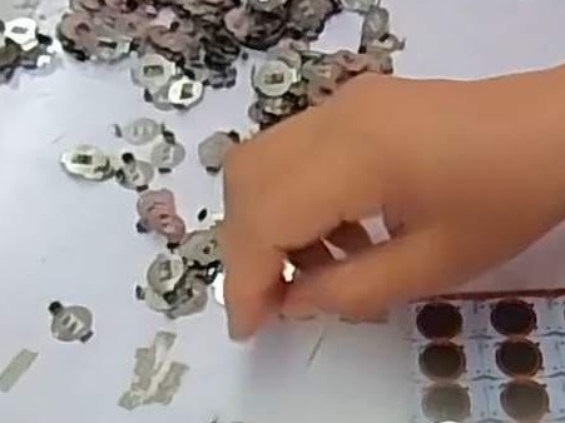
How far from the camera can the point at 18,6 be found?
46.5cm

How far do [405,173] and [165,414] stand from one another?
136 mm

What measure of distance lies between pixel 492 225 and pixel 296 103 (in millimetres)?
165

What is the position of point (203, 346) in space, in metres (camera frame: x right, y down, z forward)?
(-0.030, 0.055, 0.319)

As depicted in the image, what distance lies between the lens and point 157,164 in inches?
15.13

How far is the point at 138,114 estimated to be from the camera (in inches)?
15.94

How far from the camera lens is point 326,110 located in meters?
0.248

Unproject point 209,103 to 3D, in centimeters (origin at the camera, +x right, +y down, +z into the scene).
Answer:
(-3.3, -5.1, 40.4)

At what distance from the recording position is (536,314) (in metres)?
0.307

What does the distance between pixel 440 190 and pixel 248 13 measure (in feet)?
0.712

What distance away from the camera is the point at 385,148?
9.58 inches

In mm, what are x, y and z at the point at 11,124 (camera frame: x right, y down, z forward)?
(-127, -39, 410)

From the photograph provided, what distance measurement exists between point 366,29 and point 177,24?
9.7 cm

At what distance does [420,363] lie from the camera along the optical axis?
30.0 cm

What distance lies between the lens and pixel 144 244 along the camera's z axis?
0.352 metres

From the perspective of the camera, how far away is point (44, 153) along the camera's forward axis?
393mm
